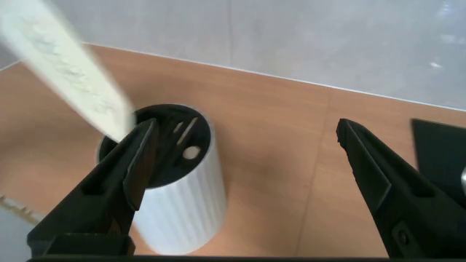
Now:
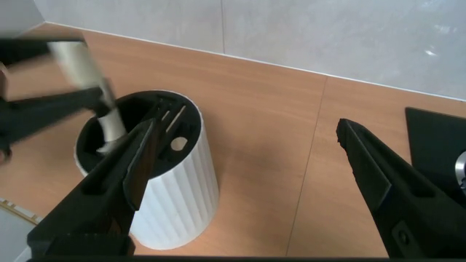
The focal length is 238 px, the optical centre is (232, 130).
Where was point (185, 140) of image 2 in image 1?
[196, 149]
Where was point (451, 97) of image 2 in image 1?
[457, 109]
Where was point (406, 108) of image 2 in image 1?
[412, 119]
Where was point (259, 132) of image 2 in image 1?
[266, 142]
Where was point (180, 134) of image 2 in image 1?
[191, 144]
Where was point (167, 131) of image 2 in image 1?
[179, 141]
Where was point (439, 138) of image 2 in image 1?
[445, 149]
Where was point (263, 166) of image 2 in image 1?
[270, 176]
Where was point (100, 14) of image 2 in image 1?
[115, 31]
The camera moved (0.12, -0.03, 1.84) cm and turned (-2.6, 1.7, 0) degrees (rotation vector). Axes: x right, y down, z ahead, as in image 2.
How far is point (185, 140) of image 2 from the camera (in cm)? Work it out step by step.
Match in image 1: (196, 149)
Lens distortion: small
Corrected for the turn = (196, 149) rotated by (2.6, -1.7, 0) degrees = (189, 138)
Parallax in x = 189 − 185 = 4 px, too small to triangulate
Depth ≈ 27.5 cm
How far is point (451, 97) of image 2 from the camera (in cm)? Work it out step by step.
Match in image 1: (457, 109)
Lens distortion: small
Corrected for the turn = (457, 109) rotated by (2.6, -1.7, 0) degrees = (445, 99)
Parallax in x = 445 − 451 = -6 px, too small to triangulate
Depth ≈ 55.4 cm
